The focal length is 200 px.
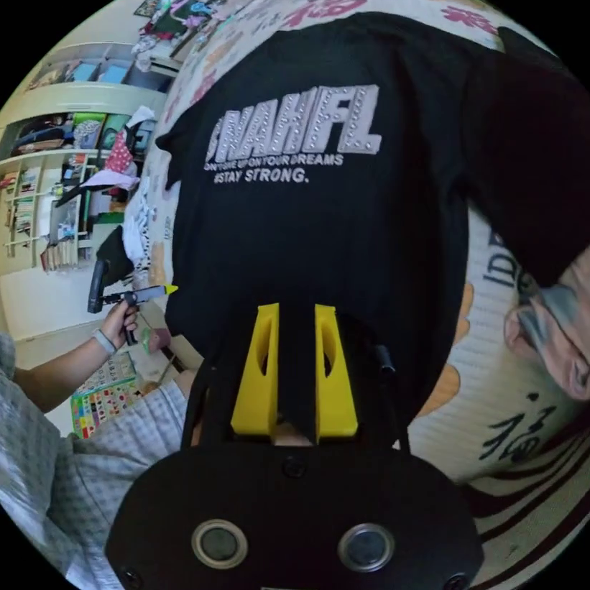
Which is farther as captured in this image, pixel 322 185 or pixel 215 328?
pixel 215 328

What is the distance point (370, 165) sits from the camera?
0.513ft

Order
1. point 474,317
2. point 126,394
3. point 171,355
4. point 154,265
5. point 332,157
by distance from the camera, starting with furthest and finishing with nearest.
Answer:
1. point 171,355
2. point 126,394
3. point 154,265
4. point 332,157
5. point 474,317

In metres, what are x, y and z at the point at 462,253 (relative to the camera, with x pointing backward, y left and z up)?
(-0.122, -0.128, 0.035)

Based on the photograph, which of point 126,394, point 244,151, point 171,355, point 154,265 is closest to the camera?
point 244,151

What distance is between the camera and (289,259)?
0.215 metres

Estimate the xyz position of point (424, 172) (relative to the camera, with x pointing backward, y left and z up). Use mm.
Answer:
(-128, -104, 102)

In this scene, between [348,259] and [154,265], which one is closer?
[348,259]

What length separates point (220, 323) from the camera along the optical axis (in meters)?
0.295

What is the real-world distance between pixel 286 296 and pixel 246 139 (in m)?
0.230

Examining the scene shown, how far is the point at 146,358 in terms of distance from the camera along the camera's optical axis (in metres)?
1.534

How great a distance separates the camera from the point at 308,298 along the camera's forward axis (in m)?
0.206

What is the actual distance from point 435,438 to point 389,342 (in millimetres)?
125

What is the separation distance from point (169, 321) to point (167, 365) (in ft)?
4.891

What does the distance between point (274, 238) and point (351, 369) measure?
18.0 centimetres

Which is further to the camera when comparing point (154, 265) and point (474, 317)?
point (154, 265)

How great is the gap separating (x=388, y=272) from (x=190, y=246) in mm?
317

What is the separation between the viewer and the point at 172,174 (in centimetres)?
41.7

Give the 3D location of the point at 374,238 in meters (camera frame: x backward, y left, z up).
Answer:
(-0.164, -0.068, 0.049)

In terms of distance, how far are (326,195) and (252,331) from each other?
0.154 m

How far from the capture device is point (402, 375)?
158mm

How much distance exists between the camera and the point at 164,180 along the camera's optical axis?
45.3cm

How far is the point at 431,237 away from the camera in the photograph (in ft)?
0.442
